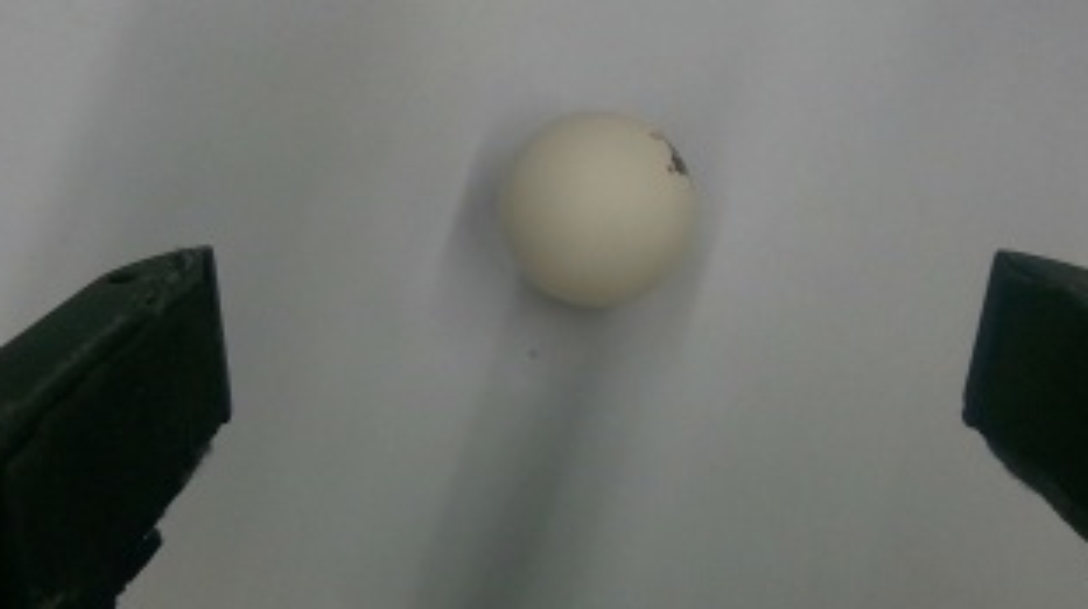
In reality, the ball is four centimetres wide.
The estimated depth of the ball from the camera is fifteen centimetres.
